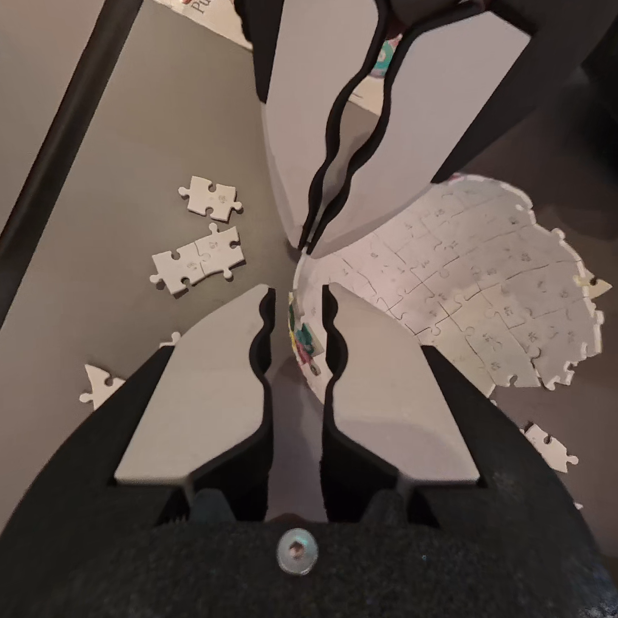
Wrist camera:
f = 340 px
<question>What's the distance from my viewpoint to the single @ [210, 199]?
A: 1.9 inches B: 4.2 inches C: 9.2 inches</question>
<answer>C: 9.2 inches</answer>
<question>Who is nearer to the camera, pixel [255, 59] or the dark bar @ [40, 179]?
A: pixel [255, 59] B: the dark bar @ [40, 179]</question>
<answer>A: pixel [255, 59]</answer>
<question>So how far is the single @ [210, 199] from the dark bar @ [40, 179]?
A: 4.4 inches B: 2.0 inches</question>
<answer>A: 4.4 inches</answer>
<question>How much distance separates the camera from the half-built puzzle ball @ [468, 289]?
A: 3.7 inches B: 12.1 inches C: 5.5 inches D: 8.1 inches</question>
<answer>D: 8.1 inches</answer>
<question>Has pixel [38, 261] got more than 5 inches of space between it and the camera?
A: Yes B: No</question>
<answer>A: Yes</answer>
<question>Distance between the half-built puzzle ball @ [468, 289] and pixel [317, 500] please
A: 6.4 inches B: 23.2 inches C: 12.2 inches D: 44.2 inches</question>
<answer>A: 6.4 inches</answer>
